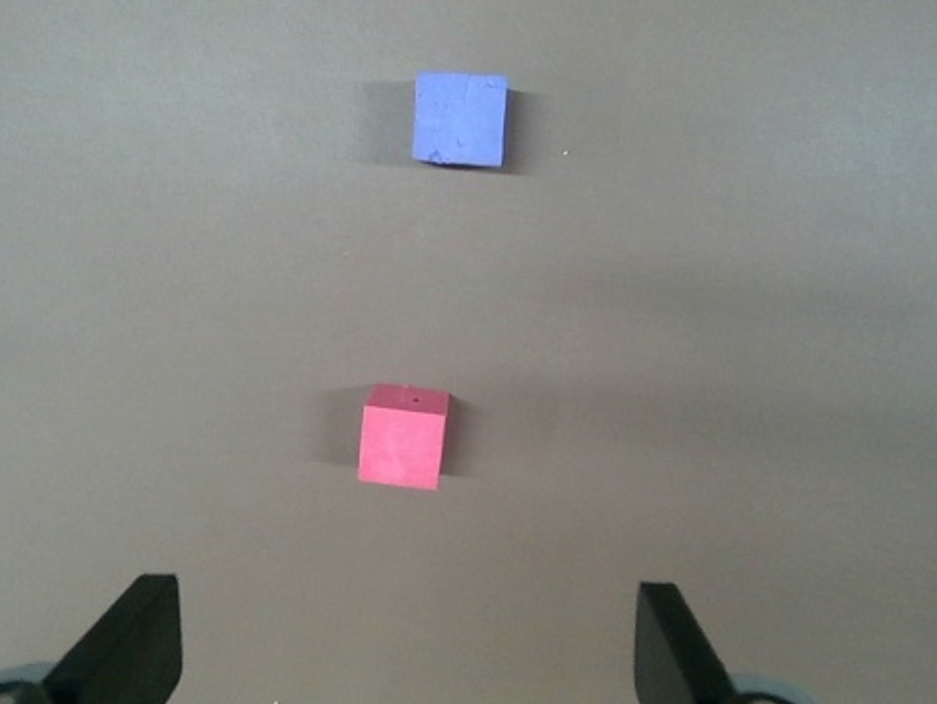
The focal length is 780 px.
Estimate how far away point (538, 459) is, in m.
0.632
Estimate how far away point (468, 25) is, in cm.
56.7
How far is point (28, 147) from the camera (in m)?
0.593
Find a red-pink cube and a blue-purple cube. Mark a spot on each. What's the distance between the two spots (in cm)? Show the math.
Red-pink cube: pixel (404, 419), depth ~ 56.8 cm
Blue-purple cube: pixel (458, 105), depth ~ 52.1 cm
Gap in the image plane ~ 22.0 cm
Depth gap = 56.8 - 52.1 = 4.7 cm
Distance = sqrt(gap in the image plane**2 + depth gap**2) = sqrt(22.0**2 + 4.7**2) = 22.5 cm
